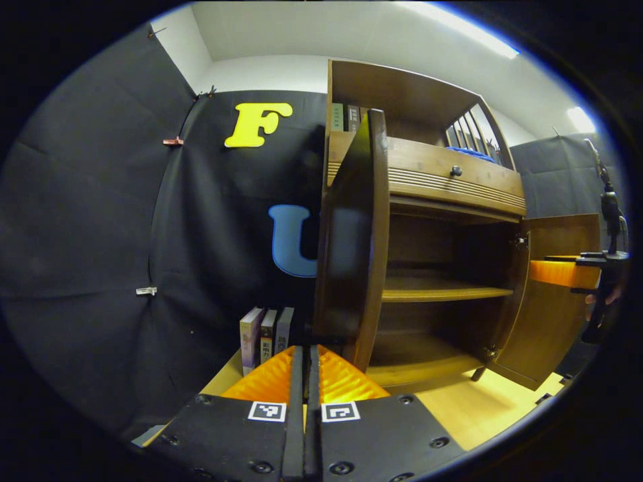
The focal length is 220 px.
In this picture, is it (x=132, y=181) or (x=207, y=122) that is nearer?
(x=132, y=181)

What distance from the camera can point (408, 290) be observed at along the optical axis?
472mm

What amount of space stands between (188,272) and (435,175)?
3.057ft

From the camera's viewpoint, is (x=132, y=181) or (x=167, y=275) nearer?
(x=132, y=181)

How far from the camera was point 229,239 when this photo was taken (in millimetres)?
793

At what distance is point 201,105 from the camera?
0.772m

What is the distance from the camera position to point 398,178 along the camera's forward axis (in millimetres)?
398

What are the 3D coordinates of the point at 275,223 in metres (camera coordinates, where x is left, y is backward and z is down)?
(0.176, -0.809, -0.078)

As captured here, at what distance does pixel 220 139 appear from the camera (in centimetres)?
78.7

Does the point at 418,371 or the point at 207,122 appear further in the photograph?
the point at 207,122

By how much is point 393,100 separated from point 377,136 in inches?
32.45

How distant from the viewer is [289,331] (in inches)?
21.44

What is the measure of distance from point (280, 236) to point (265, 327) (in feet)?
1.348

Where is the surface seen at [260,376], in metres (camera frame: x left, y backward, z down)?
(0.030, -0.086, 0.079)

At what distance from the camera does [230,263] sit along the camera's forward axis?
79.5 centimetres

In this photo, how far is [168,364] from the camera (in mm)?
677

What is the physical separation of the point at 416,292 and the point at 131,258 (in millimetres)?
935

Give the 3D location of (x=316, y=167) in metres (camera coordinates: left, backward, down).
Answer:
(0.017, -0.828, -0.340)

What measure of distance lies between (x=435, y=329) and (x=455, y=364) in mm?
315

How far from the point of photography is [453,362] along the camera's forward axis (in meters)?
0.501

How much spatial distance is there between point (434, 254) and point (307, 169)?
2.081 ft
